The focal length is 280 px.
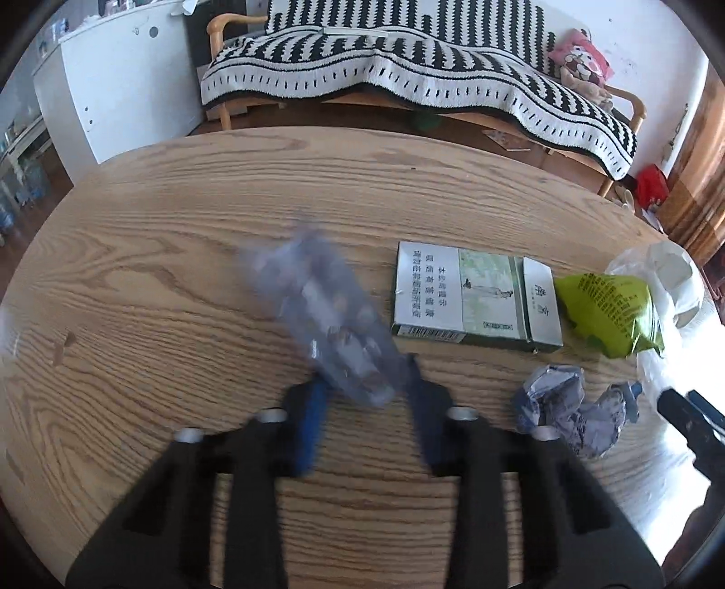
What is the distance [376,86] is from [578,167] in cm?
148.4

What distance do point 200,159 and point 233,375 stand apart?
234 mm

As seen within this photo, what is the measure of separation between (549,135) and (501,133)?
2.486ft

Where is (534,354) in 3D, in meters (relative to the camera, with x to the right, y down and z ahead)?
(0.099, 0.036, 0.137)

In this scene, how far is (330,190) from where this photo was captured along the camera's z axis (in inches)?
7.90

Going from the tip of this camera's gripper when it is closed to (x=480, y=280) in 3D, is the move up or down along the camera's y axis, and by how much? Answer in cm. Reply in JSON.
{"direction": "up", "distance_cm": 4.2}

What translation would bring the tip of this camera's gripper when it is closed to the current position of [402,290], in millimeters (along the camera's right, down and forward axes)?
(20, -36, 12)

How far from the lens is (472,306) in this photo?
0.458 feet

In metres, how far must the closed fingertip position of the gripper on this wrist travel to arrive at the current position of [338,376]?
0.02

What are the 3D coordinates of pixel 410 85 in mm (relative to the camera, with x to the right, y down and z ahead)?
(139, -609, 645)

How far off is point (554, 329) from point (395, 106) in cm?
85.9

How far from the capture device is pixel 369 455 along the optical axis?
10.9cm

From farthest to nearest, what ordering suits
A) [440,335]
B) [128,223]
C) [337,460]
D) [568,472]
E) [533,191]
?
[533,191]
[128,223]
[440,335]
[337,460]
[568,472]

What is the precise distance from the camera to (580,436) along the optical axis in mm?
92

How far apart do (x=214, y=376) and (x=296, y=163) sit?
185 millimetres

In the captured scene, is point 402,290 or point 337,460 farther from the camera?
point 402,290

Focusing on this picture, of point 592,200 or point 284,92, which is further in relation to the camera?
point 284,92

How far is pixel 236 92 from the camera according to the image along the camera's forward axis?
27.24 inches

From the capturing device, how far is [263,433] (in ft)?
0.23

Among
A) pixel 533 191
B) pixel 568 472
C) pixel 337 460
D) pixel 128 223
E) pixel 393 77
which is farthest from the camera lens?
pixel 393 77

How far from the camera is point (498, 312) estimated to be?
13.8 cm

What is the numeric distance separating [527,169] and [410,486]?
31.1 cm

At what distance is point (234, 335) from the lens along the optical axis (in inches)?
5.36

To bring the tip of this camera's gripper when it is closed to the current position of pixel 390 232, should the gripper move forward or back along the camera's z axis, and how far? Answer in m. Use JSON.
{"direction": "forward", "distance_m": 0.049}

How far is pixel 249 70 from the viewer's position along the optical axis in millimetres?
631

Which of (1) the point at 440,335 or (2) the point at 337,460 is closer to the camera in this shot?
(2) the point at 337,460

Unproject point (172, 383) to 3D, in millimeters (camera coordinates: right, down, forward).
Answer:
(-103, 49, 119)
